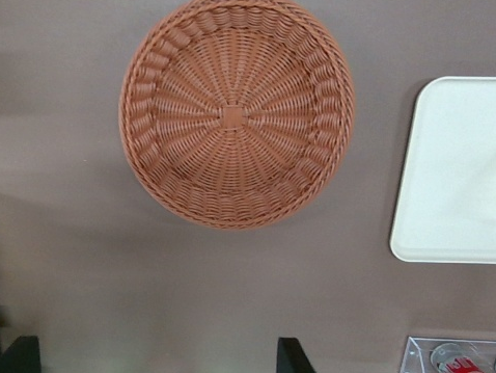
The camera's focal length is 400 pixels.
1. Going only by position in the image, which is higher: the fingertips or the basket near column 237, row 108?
The basket near column 237, row 108.
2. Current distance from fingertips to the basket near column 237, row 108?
Roughly 430mm.
